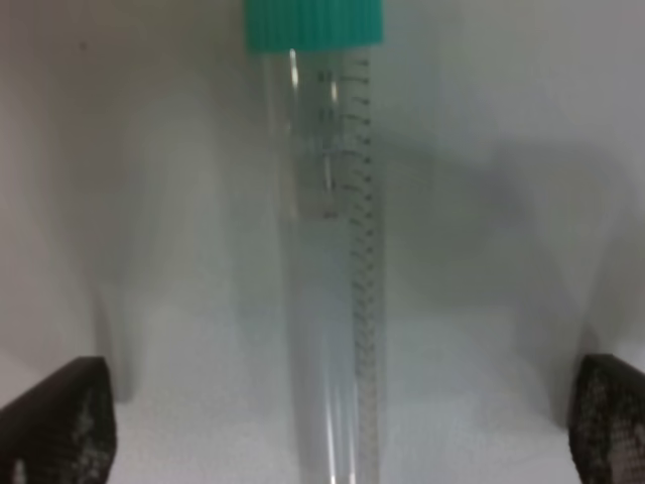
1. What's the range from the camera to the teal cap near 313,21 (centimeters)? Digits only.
10.6
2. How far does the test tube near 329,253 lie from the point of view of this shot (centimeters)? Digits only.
12.8
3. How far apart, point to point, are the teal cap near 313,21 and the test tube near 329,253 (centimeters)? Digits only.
4.6
